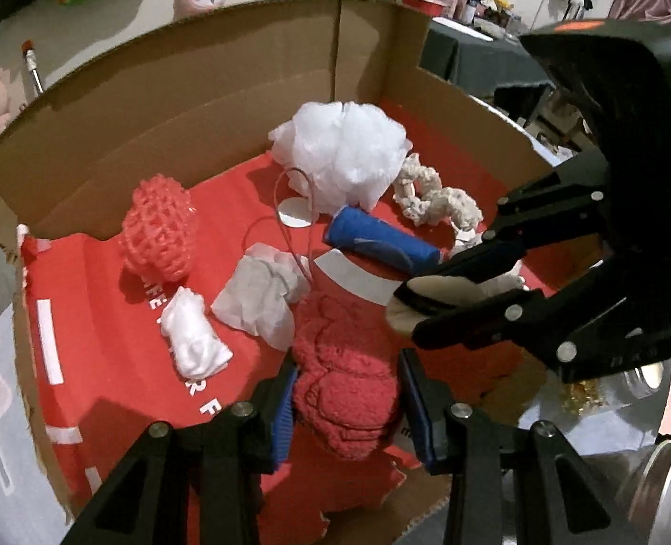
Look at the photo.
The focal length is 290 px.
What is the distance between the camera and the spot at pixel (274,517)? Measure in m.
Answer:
0.11 metres
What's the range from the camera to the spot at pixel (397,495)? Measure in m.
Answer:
0.10 metres
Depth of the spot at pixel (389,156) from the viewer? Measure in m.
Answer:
0.18 metres
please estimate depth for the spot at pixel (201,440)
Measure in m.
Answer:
0.07 metres
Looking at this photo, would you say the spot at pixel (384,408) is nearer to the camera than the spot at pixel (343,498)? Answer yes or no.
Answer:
yes
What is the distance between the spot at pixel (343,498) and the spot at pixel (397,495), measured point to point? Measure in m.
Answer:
0.03 metres
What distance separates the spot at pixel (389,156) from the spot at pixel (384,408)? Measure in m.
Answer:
0.16 metres
